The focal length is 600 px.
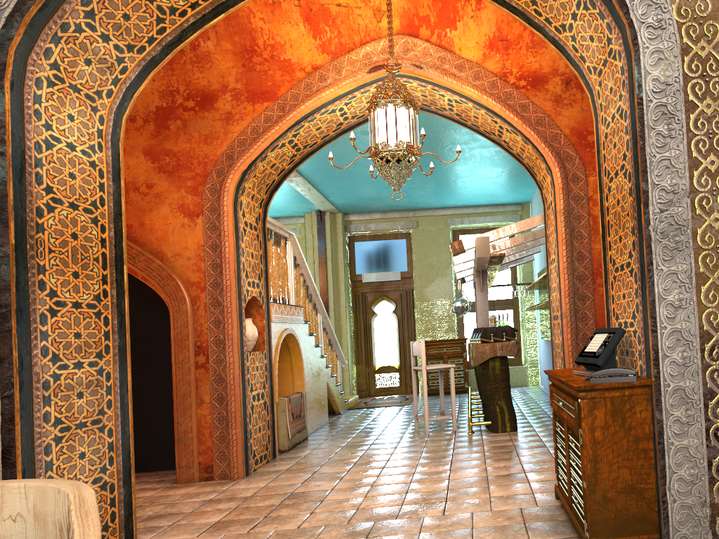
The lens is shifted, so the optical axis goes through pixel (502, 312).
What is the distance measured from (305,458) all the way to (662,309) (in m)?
5.41

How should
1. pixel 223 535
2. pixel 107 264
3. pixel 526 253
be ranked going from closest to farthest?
pixel 107 264 → pixel 223 535 → pixel 526 253

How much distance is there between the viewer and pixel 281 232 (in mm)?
8501

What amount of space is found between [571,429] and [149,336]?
5770 mm

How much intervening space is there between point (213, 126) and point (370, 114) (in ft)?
6.94

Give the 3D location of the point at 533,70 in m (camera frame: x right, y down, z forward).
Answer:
(0.30, -2.74, 6.77)

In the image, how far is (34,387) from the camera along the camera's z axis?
345cm

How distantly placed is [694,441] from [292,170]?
20.6ft

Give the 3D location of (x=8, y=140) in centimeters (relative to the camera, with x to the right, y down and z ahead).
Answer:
(-279, -97, 335)

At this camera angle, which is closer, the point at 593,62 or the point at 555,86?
the point at 593,62

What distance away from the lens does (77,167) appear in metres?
3.94

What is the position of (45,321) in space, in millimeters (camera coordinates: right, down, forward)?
(-2734, 56, 3574)

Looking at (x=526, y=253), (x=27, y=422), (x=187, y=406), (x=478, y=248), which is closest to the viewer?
(x=27, y=422)

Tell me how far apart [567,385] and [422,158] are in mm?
7384

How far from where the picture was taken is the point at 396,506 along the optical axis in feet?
16.2

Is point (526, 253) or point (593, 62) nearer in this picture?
point (593, 62)

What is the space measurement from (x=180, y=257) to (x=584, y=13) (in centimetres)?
495

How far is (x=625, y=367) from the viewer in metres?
4.12

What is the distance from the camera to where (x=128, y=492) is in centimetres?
432

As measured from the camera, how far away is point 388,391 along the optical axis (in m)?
14.5

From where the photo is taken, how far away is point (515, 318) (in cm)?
1456

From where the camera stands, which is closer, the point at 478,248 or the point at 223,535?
the point at 223,535

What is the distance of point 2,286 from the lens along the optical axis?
331cm
